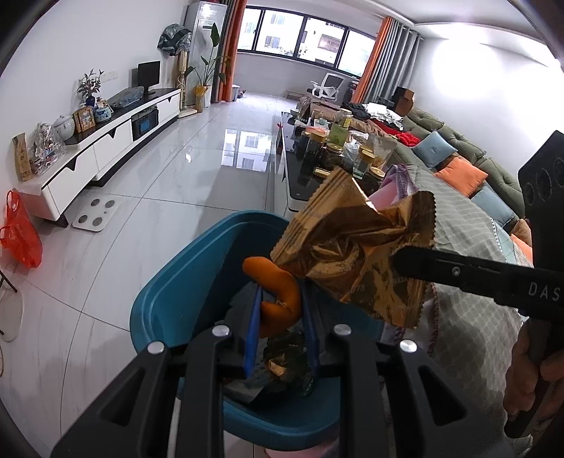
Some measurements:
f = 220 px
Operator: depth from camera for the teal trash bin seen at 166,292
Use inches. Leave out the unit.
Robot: 6.8
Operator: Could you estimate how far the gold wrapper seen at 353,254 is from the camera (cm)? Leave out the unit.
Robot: 11.9
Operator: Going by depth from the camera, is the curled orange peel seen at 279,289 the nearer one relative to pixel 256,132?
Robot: yes
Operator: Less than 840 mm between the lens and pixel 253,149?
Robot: no
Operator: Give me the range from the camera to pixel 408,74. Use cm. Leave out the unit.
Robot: 239.2
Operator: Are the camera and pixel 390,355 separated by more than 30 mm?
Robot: yes
